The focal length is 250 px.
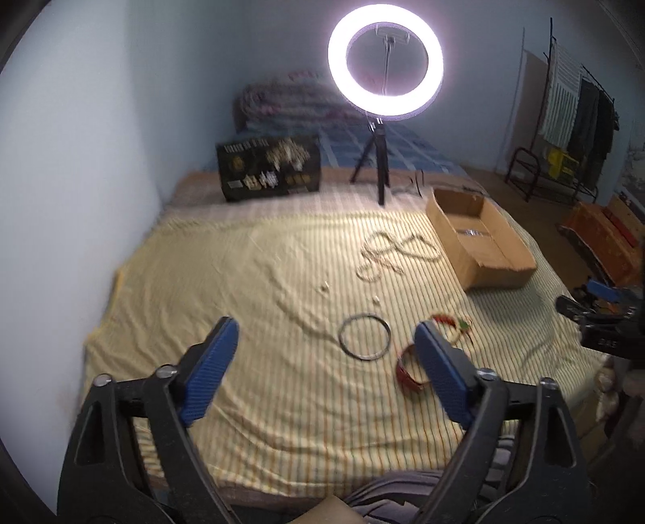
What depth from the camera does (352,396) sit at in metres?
0.255

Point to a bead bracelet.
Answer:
(451, 324)

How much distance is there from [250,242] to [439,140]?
1.894 m

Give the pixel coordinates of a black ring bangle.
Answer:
(365, 337)

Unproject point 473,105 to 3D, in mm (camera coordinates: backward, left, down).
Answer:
(-1477, -1219, -1211)

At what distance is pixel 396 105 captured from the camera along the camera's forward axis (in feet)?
1.527

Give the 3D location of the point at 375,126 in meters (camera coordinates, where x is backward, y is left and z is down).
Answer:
(-0.506, -0.119, -0.292)

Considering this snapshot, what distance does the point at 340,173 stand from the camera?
689 millimetres

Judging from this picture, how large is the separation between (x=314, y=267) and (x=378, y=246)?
0.427 ft

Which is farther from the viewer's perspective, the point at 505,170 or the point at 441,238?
the point at 505,170

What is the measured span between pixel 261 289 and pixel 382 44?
0.527m

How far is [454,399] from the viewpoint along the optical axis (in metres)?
0.066

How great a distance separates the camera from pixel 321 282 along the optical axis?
1.261 ft

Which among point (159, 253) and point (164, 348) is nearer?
point (164, 348)

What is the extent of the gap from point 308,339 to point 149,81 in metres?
0.641

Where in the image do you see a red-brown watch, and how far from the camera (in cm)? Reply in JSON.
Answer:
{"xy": [408, 368], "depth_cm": 28.0}

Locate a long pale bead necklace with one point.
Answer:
(399, 249)

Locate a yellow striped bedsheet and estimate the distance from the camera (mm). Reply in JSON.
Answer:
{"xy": [262, 290], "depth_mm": 364}

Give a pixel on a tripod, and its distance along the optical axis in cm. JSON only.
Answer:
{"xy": [384, 65], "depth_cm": 39.7}

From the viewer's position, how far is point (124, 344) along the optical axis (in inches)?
10.34

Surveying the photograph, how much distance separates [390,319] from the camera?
33.7 centimetres

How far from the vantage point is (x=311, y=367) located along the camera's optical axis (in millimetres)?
283

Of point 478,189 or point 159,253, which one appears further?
point 478,189
